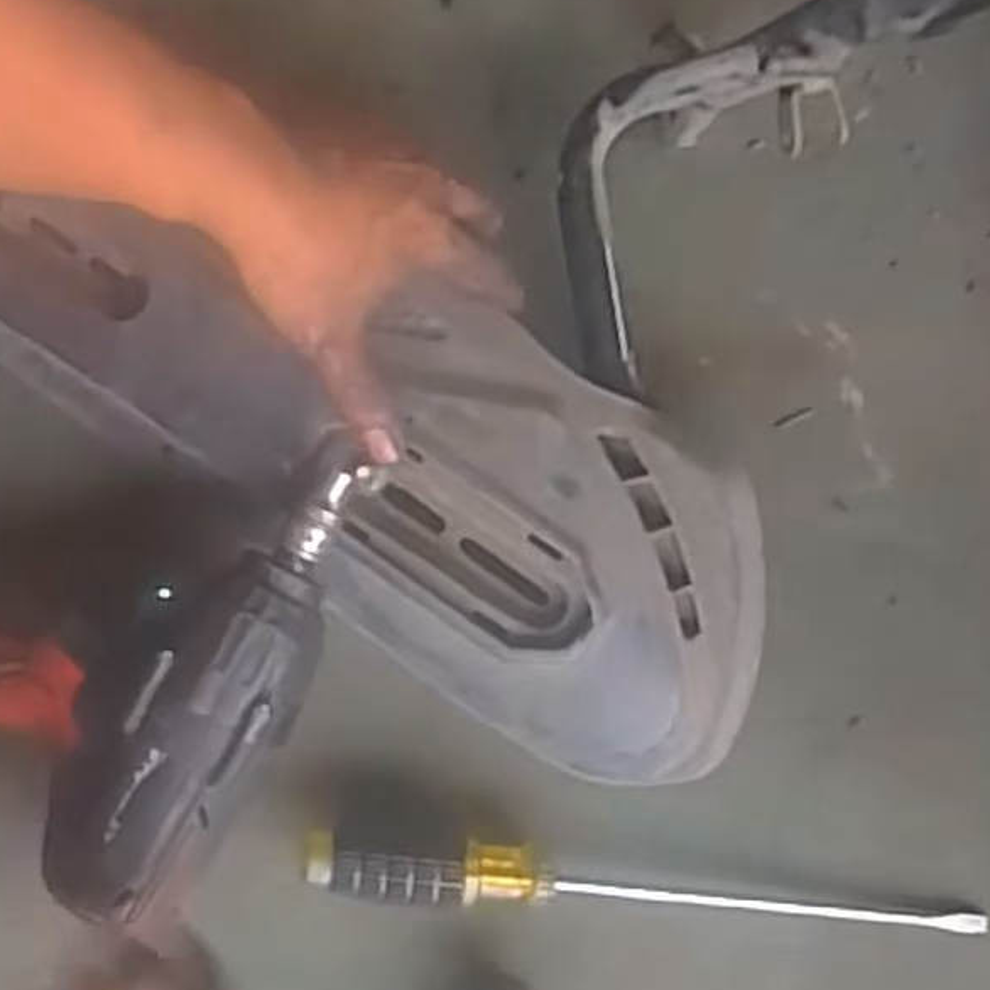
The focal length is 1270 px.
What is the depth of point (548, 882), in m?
0.519
